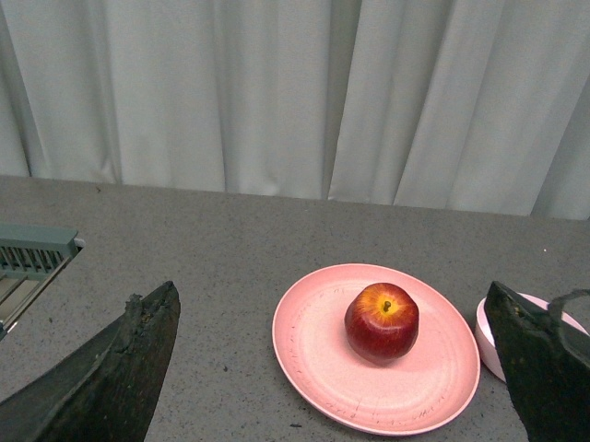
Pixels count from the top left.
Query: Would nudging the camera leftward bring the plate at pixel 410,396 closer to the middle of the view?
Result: No.
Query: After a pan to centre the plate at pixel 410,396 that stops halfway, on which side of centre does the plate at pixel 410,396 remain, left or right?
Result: Right.
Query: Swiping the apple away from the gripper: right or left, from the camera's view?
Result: Right.
